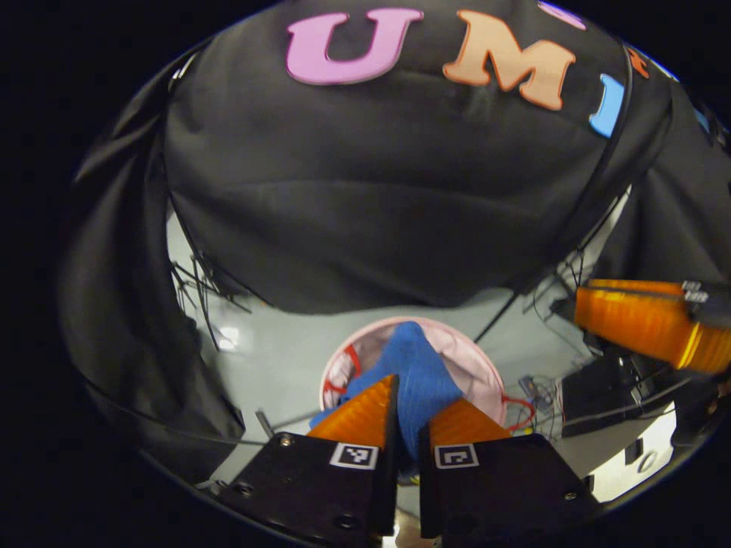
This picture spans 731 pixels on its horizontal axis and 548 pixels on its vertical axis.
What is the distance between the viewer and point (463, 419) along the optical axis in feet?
0.30

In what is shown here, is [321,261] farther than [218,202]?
Yes

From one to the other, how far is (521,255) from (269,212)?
0.80 metres

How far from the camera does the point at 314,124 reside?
1.414 ft

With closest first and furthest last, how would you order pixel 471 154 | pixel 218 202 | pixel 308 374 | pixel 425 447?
pixel 425 447
pixel 471 154
pixel 218 202
pixel 308 374

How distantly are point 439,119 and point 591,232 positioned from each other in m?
0.70

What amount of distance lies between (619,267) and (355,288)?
984 mm

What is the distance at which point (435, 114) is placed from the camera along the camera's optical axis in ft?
1.30

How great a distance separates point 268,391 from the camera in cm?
88.1

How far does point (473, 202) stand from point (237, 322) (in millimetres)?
1105

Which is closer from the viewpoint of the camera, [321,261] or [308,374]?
[321,261]

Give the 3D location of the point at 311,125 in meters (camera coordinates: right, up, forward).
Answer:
(-0.138, 0.364, 0.433)

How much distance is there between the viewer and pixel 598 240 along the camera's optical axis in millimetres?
595

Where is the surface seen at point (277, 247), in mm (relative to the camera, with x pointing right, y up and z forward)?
(-270, 89, 705)

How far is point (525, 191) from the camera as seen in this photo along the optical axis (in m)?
0.52

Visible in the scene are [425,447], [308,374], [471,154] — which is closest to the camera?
[425,447]

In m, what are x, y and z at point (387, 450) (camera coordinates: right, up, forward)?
(0.004, -0.078, 0.071)

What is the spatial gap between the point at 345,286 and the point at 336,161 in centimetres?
48.0

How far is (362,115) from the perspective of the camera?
41.3 cm

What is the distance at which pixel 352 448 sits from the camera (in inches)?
2.69

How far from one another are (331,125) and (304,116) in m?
0.07

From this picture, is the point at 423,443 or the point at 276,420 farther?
the point at 276,420

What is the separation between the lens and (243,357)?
3.111 feet
